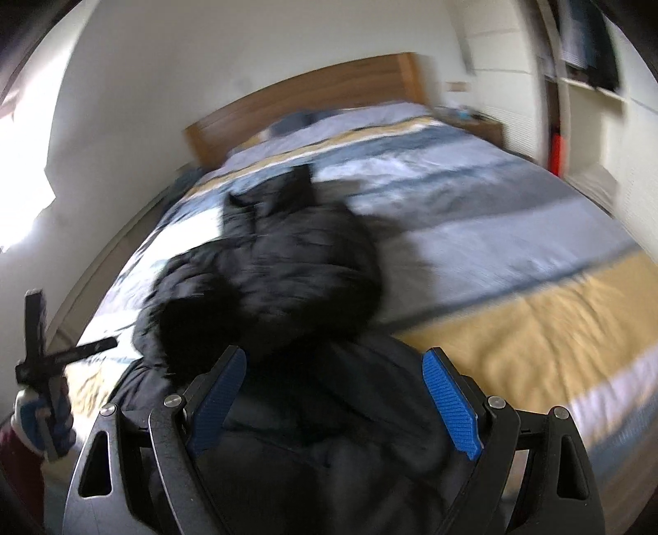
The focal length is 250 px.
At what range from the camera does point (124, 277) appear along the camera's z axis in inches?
31.23

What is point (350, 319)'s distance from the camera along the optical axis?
0.983 feet

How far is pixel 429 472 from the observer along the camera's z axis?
15.3 cm

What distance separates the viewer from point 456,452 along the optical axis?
0.513ft

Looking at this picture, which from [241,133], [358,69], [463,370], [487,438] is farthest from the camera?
[241,133]

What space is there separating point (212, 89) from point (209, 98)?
8.2 cm

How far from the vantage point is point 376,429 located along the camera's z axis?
0.206 m

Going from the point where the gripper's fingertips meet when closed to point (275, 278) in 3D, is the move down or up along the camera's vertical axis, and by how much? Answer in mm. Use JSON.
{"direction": "up", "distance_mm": 39}

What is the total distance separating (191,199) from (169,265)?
1.045 metres

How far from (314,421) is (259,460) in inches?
2.70

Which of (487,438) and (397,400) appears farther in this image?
(397,400)

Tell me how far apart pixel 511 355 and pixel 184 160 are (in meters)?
2.341

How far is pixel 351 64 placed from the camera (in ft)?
4.202

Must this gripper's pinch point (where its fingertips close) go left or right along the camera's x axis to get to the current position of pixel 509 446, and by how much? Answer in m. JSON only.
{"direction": "right", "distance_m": 0.048}

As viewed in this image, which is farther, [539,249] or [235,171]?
[235,171]

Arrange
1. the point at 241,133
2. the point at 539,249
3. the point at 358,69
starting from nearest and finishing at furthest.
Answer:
the point at 539,249
the point at 358,69
the point at 241,133

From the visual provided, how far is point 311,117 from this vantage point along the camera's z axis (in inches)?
58.97

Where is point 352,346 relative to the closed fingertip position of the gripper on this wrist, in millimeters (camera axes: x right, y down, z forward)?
(19, 36, 143)

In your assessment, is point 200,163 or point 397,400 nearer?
point 397,400

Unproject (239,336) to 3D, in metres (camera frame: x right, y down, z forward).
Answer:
(-0.110, 0.065, 0.273)

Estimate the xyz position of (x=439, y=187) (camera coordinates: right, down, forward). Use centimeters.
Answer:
(25.3, -22.3, 54.5)

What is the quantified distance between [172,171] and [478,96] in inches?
103.11

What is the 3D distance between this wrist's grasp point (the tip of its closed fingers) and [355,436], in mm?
134

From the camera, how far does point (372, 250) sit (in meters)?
0.371

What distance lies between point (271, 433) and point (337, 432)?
6.4 cm

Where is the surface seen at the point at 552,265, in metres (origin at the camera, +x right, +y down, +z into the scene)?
(0.349, -0.024, 0.293)

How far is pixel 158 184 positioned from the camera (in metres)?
1.690
